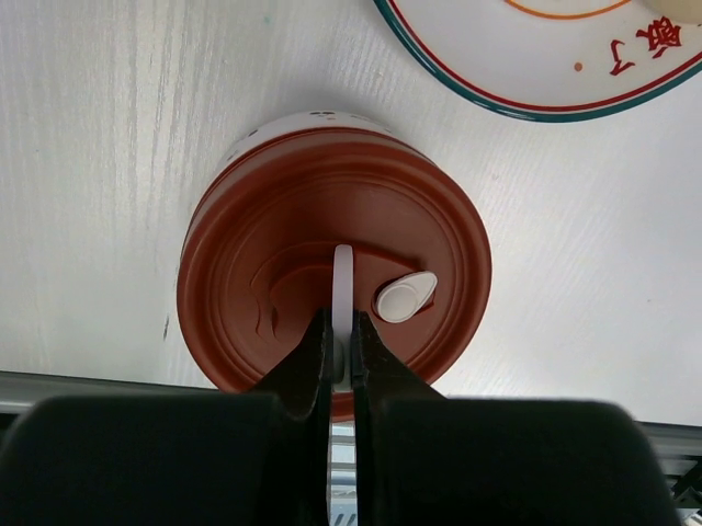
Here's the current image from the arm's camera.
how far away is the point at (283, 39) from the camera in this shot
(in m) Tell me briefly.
Close to 0.166 meters.
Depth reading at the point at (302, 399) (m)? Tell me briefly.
Approximately 0.078 meters.
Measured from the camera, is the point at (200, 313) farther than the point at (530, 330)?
no
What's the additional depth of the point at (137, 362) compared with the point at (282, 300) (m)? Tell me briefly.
About 0.090 meters further away.
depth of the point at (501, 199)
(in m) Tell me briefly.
0.221 meters, roughly.
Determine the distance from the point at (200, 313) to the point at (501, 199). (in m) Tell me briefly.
Approximately 0.159 meters.
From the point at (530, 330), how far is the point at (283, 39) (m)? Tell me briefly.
approx 0.220 meters
